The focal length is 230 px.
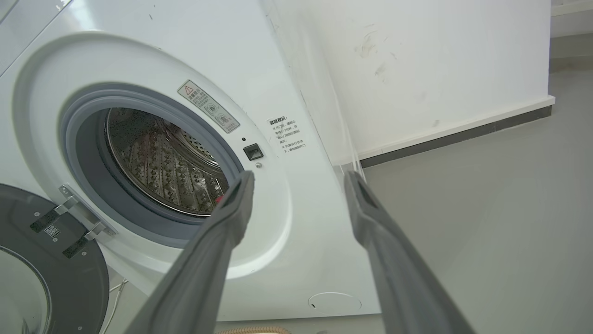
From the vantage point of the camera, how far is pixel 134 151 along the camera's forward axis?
64.6 cm

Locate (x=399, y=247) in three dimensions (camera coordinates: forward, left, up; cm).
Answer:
(6.9, -3.2, -2.6)

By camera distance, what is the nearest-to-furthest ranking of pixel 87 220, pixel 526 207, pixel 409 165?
pixel 87 220, pixel 526 207, pixel 409 165

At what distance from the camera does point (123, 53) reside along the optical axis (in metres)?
0.27

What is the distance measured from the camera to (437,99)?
78.9 centimetres

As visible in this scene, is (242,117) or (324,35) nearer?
(242,117)

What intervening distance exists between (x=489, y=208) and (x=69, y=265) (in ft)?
3.27

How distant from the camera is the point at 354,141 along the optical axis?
3.094ft

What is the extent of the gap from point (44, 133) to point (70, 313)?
0.35 meters

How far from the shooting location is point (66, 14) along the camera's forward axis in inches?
9.28

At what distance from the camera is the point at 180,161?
2.574ft

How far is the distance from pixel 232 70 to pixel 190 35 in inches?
2.08

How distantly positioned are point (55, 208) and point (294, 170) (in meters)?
0.48

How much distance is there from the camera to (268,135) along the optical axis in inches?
11.12

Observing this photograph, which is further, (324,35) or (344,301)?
(324,35)

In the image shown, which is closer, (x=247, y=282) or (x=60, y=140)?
(x=60, y=140)

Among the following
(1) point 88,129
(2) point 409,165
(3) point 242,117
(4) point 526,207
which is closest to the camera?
(3) point 242,117

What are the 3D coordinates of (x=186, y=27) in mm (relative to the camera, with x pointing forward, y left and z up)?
(228, 110, 139)

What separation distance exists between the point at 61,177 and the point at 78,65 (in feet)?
0.87

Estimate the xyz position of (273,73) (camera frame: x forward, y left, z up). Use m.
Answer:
(0.241, 0.023, 0.096)

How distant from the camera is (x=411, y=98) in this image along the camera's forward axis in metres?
0.80

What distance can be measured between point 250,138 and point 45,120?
344 millimetres

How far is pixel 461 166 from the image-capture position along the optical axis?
762mm
